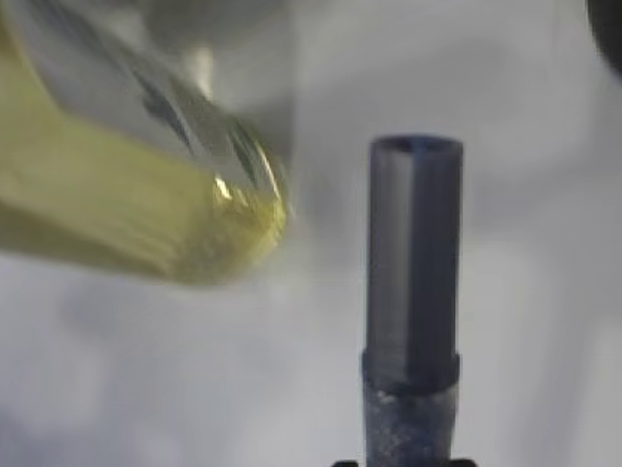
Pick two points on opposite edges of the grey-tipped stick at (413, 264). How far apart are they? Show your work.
Real size: about 1.2 cm
Opposite edges: (370, 263), (457, 265)
Size in the image = sqrt((457 - 370)^2 + (265 - 263)^2) = 87 px
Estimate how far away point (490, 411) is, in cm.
26.6
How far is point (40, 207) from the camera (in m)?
0.197
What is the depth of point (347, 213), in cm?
28.7
